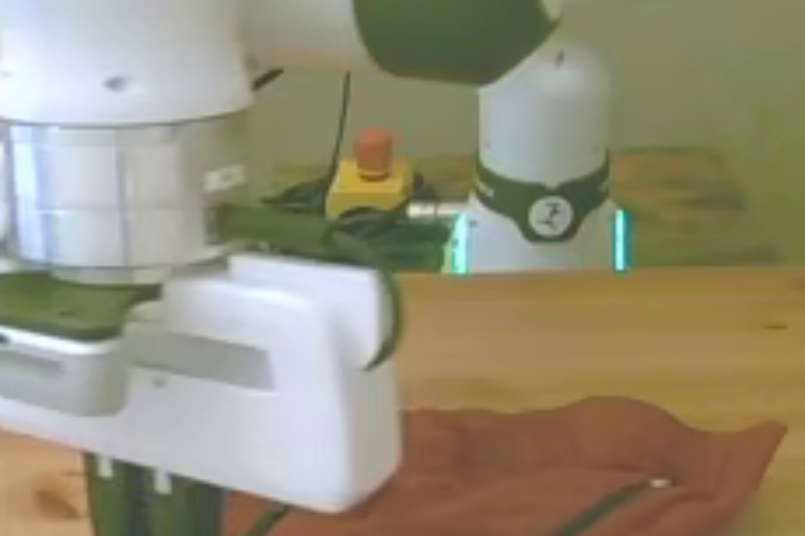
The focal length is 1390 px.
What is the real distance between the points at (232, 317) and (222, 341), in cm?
1.3
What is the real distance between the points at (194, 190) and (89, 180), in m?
0.033
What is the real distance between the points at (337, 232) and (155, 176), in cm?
6.0
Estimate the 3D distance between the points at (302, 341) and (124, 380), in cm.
8.3
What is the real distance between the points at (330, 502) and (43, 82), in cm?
16.1
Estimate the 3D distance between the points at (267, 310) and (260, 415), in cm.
3.7
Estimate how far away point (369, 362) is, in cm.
44.3
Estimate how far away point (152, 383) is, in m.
0.478
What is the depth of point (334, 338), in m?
0.432
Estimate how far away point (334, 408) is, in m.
0.435
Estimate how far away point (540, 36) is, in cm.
48.1
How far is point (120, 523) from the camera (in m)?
0.519
